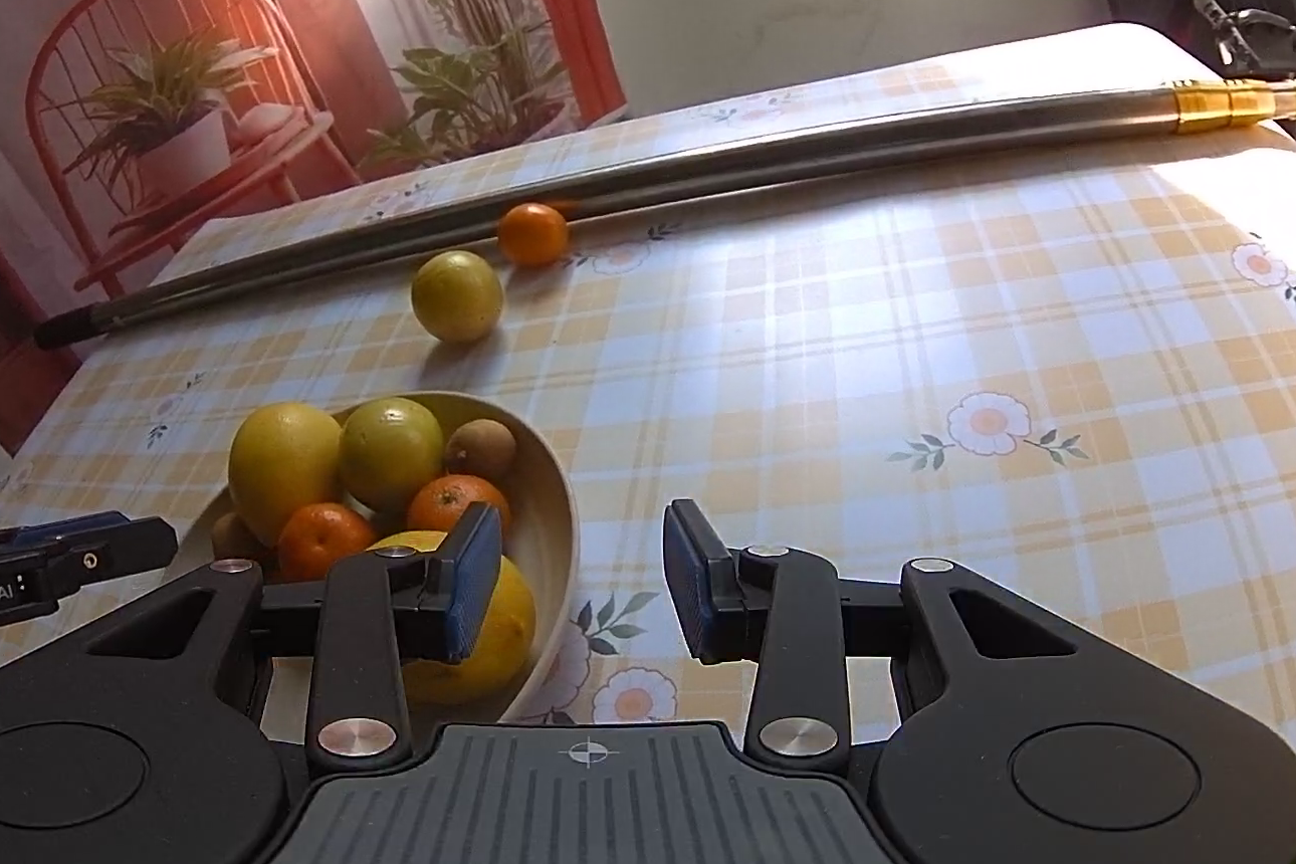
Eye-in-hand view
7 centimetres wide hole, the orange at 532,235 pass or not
Yes
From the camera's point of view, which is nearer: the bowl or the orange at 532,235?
The bowl
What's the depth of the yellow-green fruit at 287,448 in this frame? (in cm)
Roughly 28.4 centimetres
